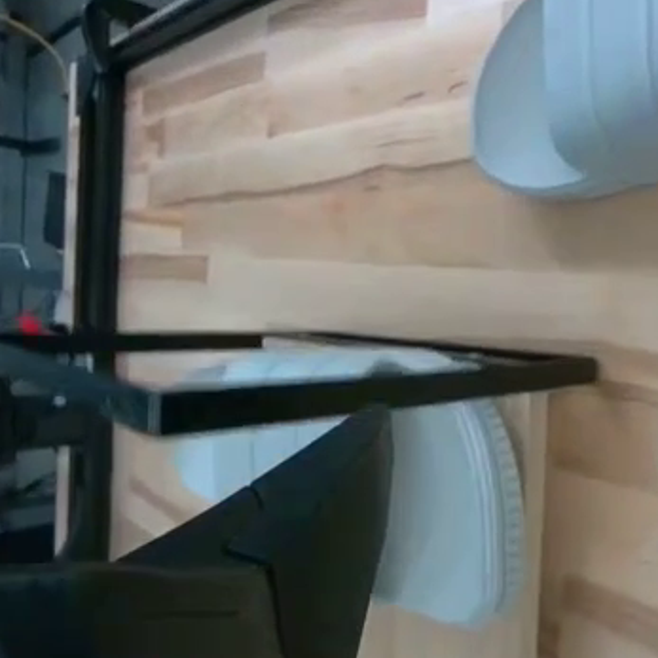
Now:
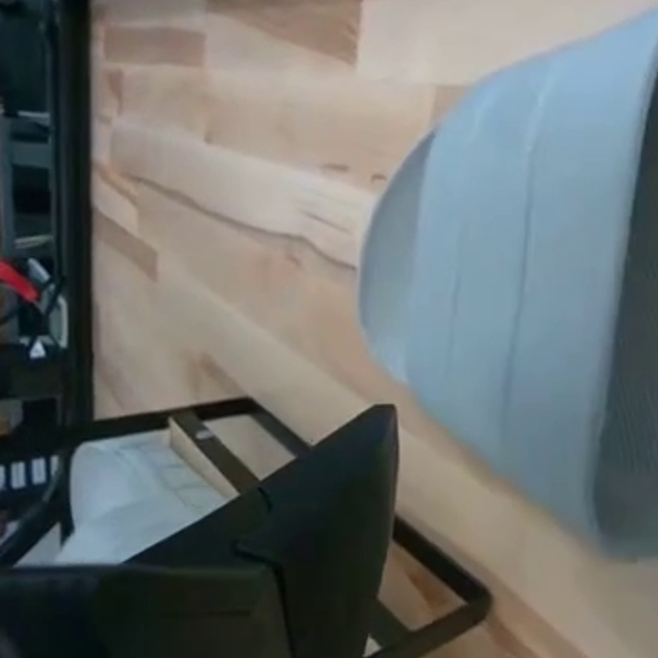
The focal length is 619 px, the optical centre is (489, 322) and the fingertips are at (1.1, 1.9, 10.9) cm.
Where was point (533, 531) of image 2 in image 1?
[631, 283]
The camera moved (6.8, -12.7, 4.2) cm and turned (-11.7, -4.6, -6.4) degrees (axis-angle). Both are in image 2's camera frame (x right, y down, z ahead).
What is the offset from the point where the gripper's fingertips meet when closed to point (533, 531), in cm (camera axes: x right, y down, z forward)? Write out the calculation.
Match in image 1: (631, 283)
Lens distortion: small
Without the rotation = (631, 283) rotated by (11.7, 4.6, 6.4) degrees = (701, 171)
Disparity in y = 171 - 531 = -360 px
Pixels from centre = 171 - 322 = -151 px
Depth = (focal length * move down - pixels from centre * move ahead) / disparity = (619 * (-12.7) - (-151) * 4.2) / (-360) = (-7861.3 - (-634.2)) / (-360) = -7227.1 / (-360) = 20.1 cm
Right of the camera = (x - centre x) * depth / focal length = (533 - 489) * 20.1 / 619 = 1.4 cm
Down from the camera = (y - centre y) * depth / focal length = (531 - 322) * 20.1 / 619 = 6.8 cm
Offset = (right, down, depth) - fingertips = (1.4, 6.8, 20.1) - (1.1, 1.9, 10.9) = (0.3, 4.9, 9.2) cm
If I closed now, would that point be between the fingertips? no
